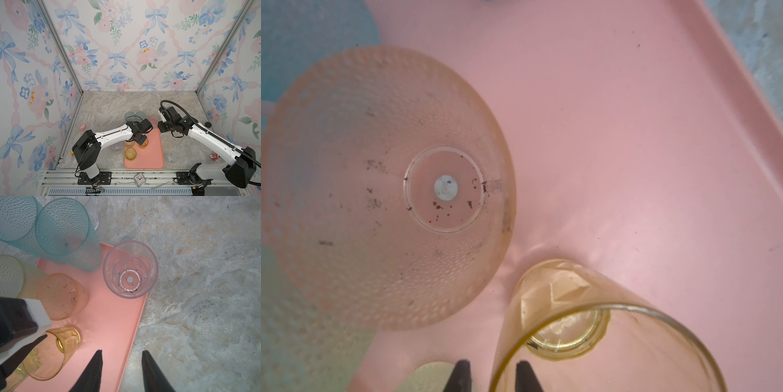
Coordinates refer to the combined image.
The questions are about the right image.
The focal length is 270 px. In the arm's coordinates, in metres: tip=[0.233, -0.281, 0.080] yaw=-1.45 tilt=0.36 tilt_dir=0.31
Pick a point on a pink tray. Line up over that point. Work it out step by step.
Pink tray: pixel (657, 141)
Where the gripper would land: (493, 376)
Offset right in the image ~ 0.085 m
Offset up in the image ~ 0.083 m
Image right, in the arm's axes = (cos(yaw), sin(yaw)) = (cos(-1.45), sin(-1.45)) = (0.121, -0.993)
Image up, in the arm's axes = (-sin(yaw), cos(yaw)) = (0.993, 0.121)
Move = offset right * image right + offset up * image up = 0.085 * (0.121, -0.993) + 0.083 * (0.993, 0.121) = (0.093, -0.074) m
Goal = tip + move = (0.233, -0.281) + (0.093, -0.074) = (0.326, -0.355) m
Length of the move = sqrt(0.093**2 + (-0.074)**2) = 0.119 m
Lined up before moving (within 0.02 m)? 0.119 >= 0.02, so no
